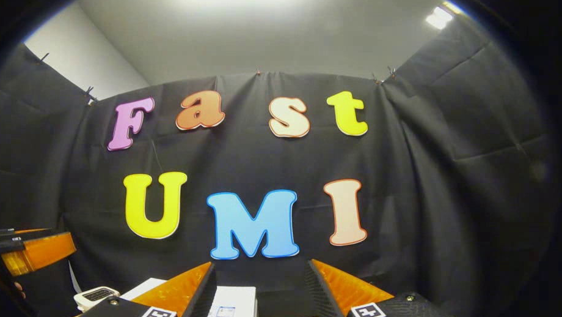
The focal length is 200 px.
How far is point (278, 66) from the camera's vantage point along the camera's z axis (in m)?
2.04

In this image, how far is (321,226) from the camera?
2.366 ft

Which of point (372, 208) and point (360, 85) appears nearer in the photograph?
point (372, 208)

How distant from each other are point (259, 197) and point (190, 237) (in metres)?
0.33

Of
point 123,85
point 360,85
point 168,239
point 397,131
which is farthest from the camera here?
point 123,85

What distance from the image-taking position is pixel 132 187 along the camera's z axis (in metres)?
0.65

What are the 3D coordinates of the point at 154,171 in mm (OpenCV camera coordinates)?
(-532, 49, 697)

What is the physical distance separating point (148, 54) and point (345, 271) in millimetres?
2758

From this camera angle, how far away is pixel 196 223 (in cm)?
66.3

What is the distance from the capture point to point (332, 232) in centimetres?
71.4

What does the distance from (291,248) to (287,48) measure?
2.10 metres

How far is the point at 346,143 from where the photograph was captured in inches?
33.66

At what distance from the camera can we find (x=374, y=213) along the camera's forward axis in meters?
0.75

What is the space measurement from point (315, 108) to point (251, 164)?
0.43 meters

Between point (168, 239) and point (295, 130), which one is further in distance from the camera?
point (295, 130)

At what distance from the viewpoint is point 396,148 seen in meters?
0.83

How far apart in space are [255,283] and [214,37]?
90.74 inches

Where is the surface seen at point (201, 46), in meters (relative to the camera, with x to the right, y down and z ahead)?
(-0.789, -1.421, 1.643)

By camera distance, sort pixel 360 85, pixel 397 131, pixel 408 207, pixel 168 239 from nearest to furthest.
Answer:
pixel 168 239
pixel 408 207
pixel 397 131
pixel 360 85

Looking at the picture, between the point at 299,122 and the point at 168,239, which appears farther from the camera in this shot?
the point at 299,122

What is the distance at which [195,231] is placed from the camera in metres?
0.65

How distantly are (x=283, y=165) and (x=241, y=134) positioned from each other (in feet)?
0.75

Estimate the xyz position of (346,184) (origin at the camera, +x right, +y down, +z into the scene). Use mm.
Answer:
(281, 117, 788)
